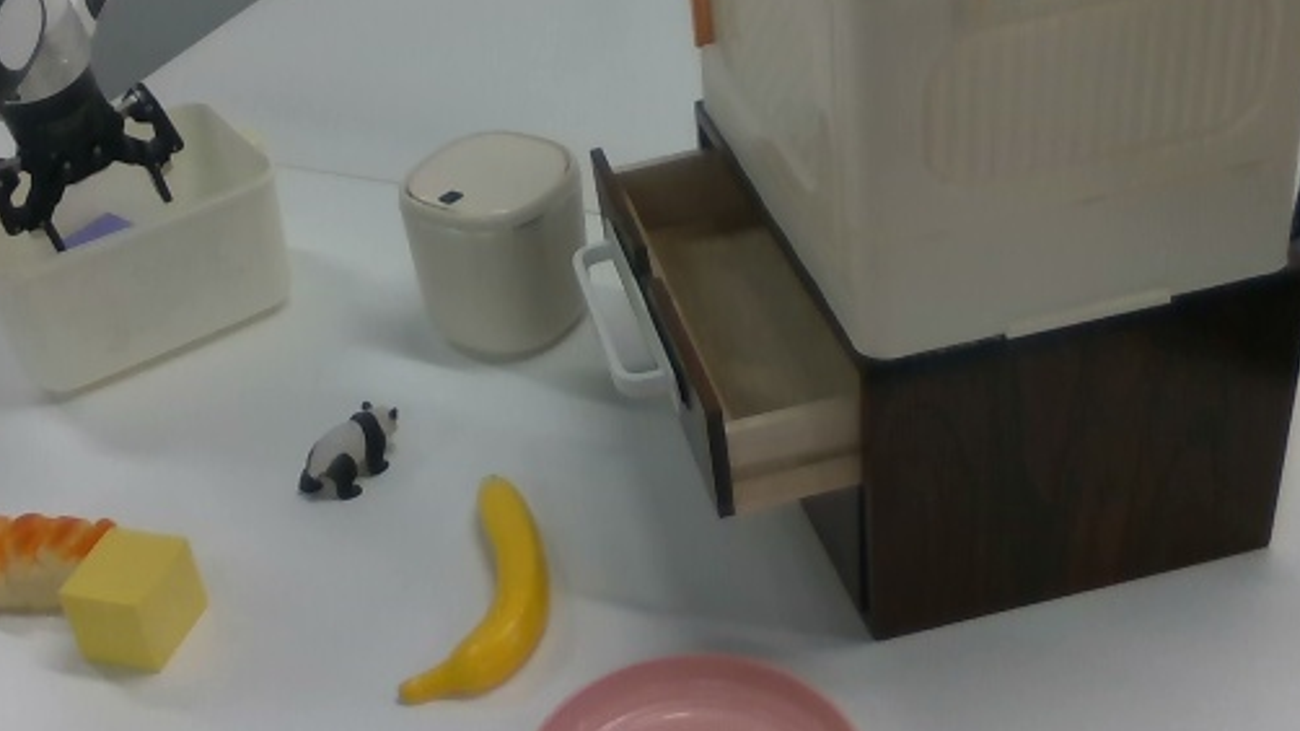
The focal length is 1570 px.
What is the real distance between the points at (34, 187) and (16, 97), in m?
0.123
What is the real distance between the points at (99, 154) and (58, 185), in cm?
4.0
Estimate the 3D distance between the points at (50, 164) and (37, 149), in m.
0.034
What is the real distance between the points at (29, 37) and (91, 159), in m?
0.198
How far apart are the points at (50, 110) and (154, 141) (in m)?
0.127
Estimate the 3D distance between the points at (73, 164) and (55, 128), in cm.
5.4
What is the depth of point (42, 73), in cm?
111.7
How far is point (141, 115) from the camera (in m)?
1.231
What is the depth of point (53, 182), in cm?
121.1
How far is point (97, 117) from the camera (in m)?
1.181
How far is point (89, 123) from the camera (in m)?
1.176
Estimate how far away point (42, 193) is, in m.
1.222
